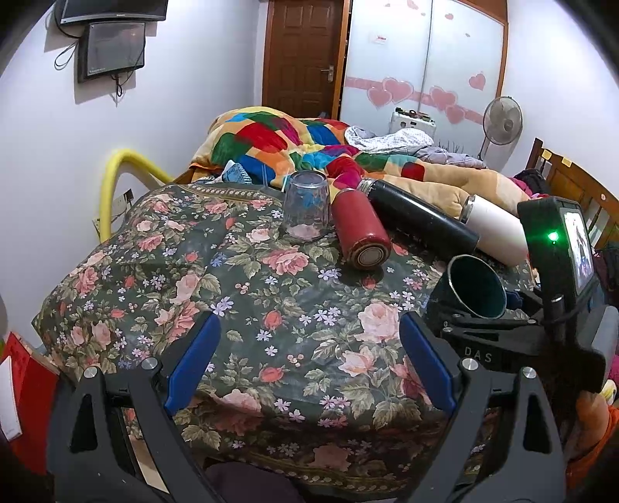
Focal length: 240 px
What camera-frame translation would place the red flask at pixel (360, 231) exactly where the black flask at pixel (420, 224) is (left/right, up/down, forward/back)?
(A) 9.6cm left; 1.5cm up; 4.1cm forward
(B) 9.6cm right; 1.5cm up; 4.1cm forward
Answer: (B)
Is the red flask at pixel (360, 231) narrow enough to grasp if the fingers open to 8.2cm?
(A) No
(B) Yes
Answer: (B)
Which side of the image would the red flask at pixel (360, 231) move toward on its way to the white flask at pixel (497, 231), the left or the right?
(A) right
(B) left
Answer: (A)
